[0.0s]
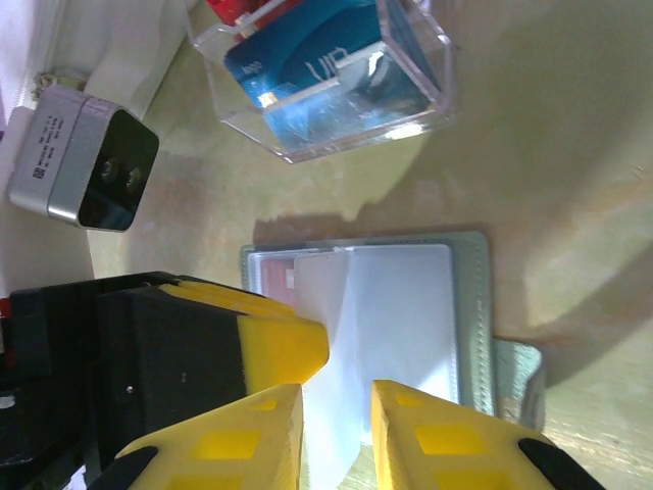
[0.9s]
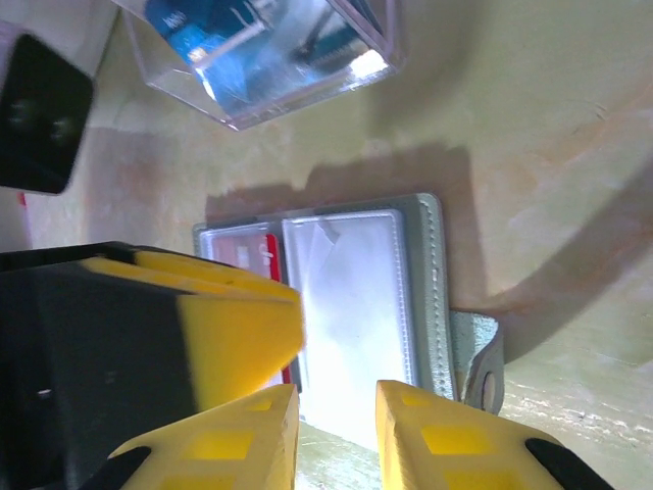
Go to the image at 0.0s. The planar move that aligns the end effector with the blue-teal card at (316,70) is 0 inches left and 3 inches up.
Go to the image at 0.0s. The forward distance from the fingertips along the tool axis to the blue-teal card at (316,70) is 4 inches.
